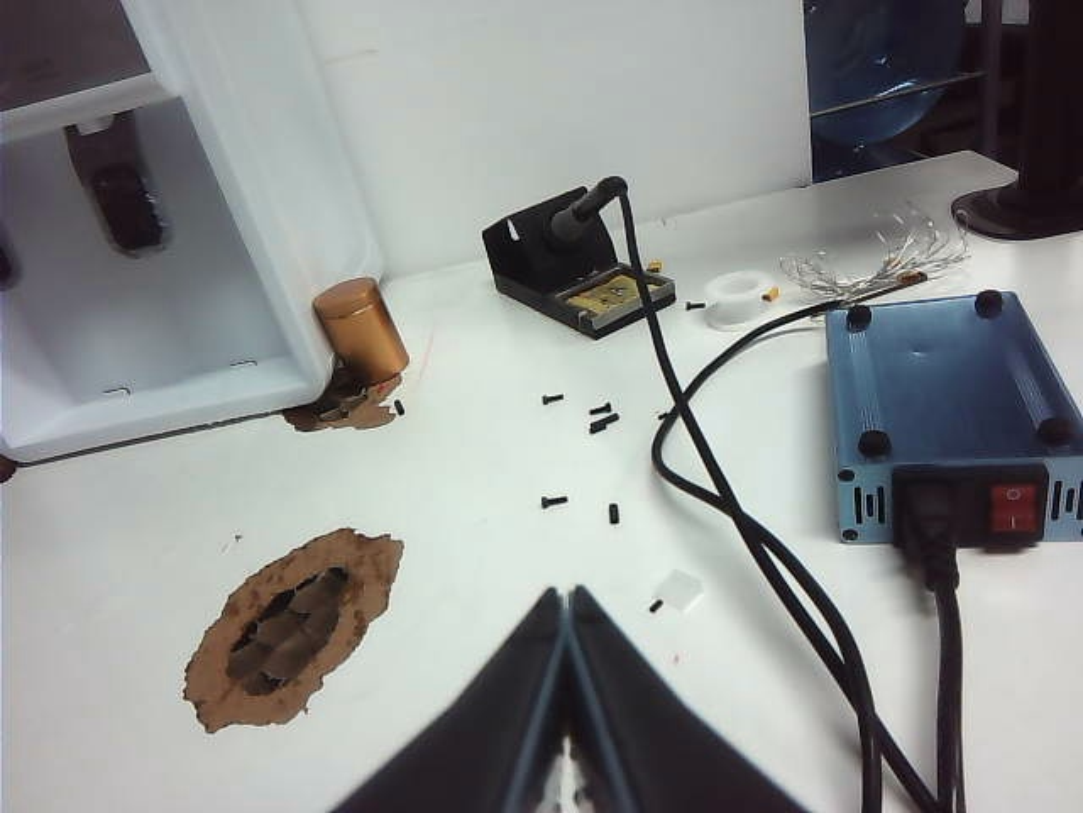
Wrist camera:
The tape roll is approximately 38 millimetres in width.
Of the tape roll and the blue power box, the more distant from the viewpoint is the tape roll.
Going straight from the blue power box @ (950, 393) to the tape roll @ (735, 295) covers 192 millimetres.
